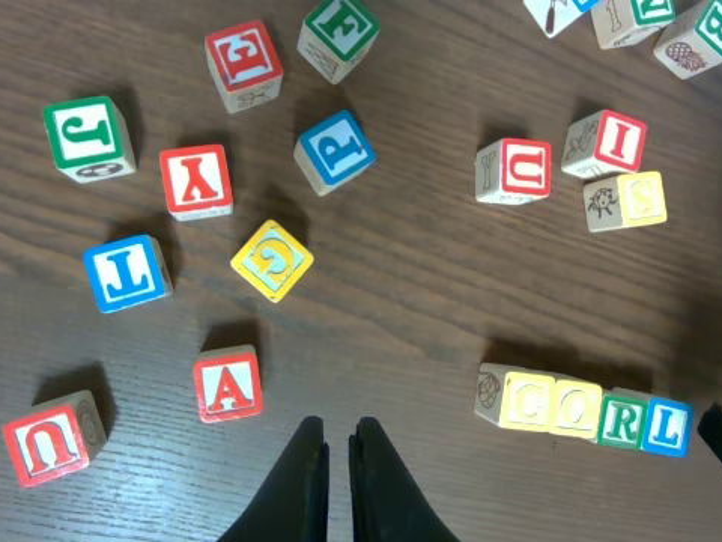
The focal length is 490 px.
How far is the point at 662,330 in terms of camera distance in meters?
0.325

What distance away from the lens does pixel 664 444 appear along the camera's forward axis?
286 millimetres

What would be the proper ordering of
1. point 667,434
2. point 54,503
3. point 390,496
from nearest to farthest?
1. point 390,496
2. point 54,503
3. point 667,434

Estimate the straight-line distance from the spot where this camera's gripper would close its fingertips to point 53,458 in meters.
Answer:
0.181

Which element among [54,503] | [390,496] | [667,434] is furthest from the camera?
[667,434]

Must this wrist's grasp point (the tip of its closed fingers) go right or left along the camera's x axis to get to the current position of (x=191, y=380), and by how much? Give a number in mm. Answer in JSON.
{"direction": "left", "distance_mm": 84}

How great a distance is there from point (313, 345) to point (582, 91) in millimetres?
231

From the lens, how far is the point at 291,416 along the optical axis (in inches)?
10.46

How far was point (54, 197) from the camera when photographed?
23.9 centimetres

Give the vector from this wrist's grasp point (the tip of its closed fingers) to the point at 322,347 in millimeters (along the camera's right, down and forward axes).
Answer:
(-16, 8, 176)

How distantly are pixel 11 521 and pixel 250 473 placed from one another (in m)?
0.118

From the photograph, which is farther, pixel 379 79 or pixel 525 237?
pixel 525 237

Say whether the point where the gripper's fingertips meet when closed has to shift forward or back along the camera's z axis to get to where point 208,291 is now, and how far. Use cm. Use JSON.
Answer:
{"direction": "forward", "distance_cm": 16.1}

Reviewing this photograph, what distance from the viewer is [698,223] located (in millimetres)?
333

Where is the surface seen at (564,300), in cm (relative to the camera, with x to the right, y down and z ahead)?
(12.5, 1.8, 30.8)

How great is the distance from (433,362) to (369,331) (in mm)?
43

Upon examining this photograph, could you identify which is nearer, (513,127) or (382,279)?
(382,279)

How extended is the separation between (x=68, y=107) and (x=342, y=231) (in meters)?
0.146

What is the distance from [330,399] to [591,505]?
0.597 feet

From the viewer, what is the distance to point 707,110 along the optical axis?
1.106 ft

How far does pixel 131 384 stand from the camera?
0.246 meters

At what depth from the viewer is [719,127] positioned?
1.113ft

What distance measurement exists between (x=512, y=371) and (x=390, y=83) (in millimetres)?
175

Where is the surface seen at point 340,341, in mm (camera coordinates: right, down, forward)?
(-12, 39, 273)

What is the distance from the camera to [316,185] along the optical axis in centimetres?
26.1

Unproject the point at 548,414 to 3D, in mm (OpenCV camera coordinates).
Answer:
(101, 78, 269)
